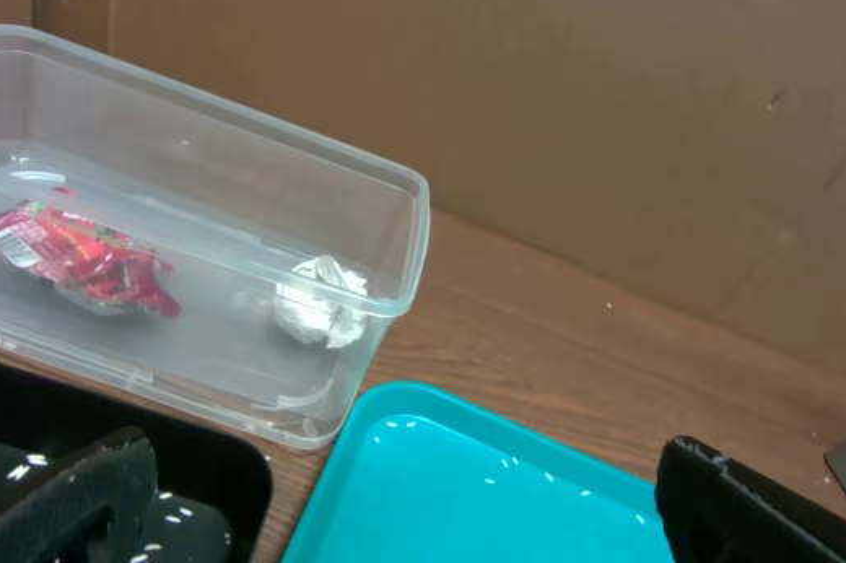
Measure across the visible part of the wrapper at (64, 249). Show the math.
Actual size ~ 9.2 cm
Endpoints: (0, 215), (179, 311)
Apparent size = sqrt((179 - 0)**2 + (311 - 215)**2) = 203 px
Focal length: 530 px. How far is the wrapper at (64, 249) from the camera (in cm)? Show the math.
Distance from the camera = focal length * actual size / apparent size = 530 * 9.2 / 203 = 24.0 cm
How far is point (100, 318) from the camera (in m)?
0.265
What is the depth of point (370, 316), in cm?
24.1
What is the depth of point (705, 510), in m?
0.081
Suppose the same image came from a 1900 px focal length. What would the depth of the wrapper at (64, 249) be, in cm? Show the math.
Distance from the camera = focal length * actual size / apparent size = 1900 * 9.2 / 203 = 86.1 cm
